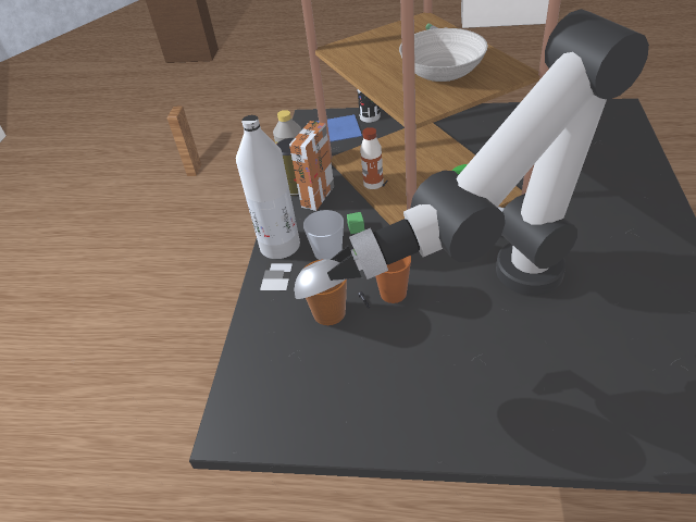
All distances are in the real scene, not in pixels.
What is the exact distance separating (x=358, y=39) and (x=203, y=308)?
3.954ft

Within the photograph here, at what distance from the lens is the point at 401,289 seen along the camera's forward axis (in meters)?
1.11

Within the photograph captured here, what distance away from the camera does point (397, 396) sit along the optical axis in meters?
0.99

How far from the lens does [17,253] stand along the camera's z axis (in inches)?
97.11

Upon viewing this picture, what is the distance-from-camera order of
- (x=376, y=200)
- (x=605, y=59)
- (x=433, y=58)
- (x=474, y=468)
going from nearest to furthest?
(x=605, y=59)
(x=474, y=468)
(x=433, y=58)
(x=376, y=200)

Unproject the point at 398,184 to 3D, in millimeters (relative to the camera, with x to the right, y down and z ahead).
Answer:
(118, -179, 1383)

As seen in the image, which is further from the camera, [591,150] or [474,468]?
[591,150]

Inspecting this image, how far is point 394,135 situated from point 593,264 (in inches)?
24.19

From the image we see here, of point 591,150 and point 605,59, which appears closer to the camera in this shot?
point 605,59

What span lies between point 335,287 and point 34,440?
1.27 metres

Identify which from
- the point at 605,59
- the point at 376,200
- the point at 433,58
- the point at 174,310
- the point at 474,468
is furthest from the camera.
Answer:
the point at 174,310

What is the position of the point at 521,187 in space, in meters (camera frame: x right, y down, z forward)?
(0.395, -0.167, 1.348)

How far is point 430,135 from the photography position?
1515 mm

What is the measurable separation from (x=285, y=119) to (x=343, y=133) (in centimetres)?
23.6

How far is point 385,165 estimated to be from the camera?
4.724 feet

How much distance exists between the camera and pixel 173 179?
8.993ft

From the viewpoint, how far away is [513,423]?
93.6 centimetres

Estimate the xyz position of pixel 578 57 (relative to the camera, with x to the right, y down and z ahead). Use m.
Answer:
(0.328, -0.290, 0.844)

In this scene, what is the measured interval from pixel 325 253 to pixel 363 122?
0.54 metres

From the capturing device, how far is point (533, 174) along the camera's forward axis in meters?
1.01

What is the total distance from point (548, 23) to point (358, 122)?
2.151 ft

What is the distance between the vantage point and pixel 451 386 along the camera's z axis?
0.99 metres
